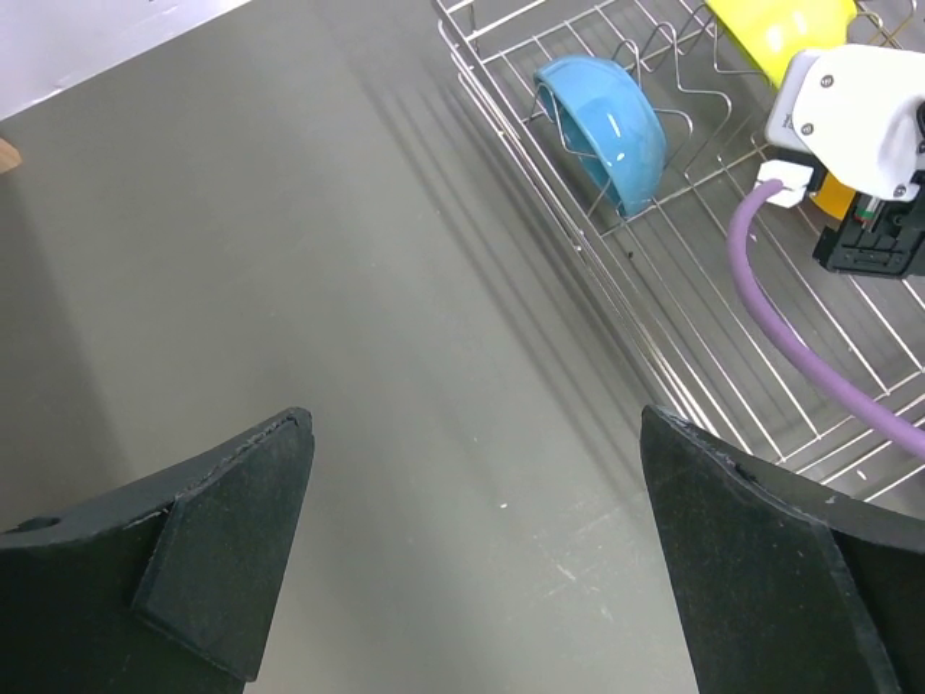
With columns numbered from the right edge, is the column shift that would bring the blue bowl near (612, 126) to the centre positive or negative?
positive

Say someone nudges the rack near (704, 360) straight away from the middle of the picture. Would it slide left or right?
right

